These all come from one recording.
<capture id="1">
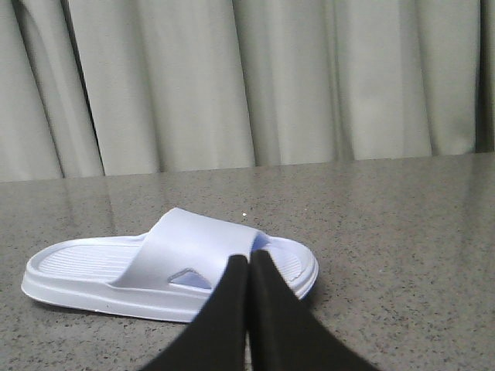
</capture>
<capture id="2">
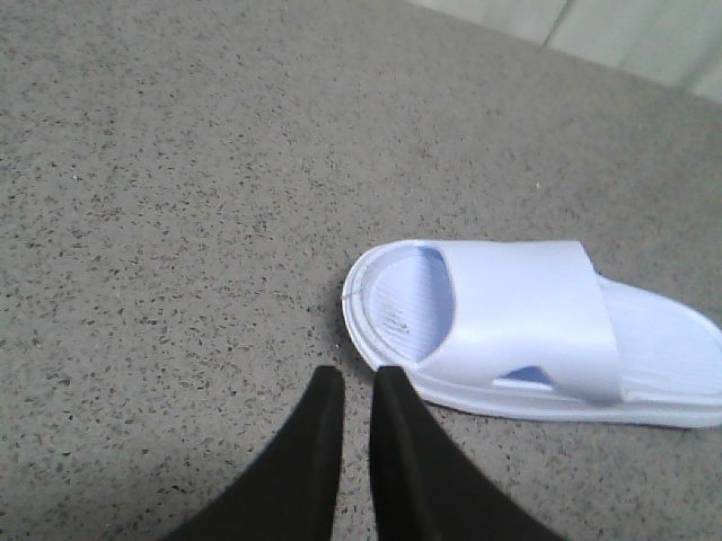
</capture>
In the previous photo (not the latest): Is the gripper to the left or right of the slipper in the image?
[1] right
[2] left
1
